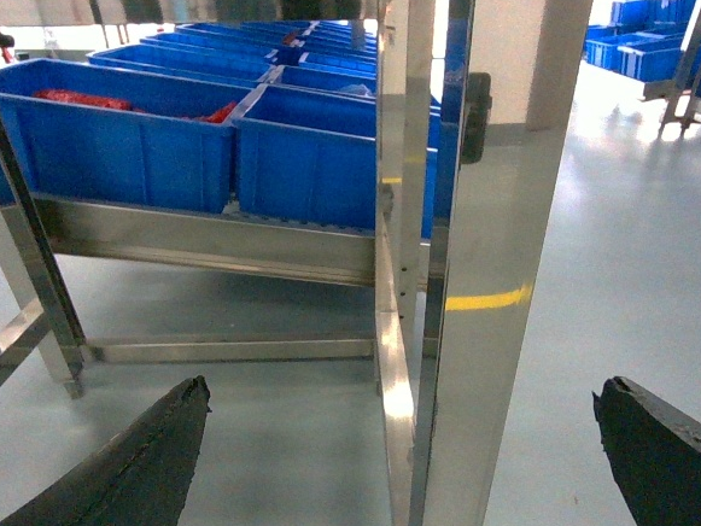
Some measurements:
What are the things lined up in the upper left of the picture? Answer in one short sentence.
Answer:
They are blue plastic bins sitting on a metal rack.
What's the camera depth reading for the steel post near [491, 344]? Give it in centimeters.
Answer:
Close to 20.4 centimetres.
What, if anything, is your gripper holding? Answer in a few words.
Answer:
Nothing.
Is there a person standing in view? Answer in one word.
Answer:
No
